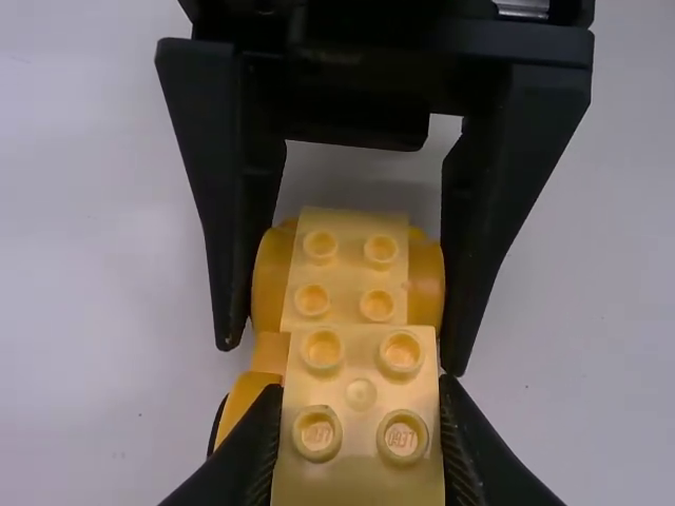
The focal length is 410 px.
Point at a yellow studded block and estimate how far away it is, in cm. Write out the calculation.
Pixel: (360, 442)
Opposite edges: (282, 414), (438, 414)
Apparent size = 438 - 282 = 156 px
True size ~ 3.1 cm
Depth = focal length * true size / apparent size = 410 * 3.1 / 156 = 8.1 cm
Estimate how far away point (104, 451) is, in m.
0.123
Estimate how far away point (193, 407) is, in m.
0.129
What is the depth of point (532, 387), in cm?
13.4
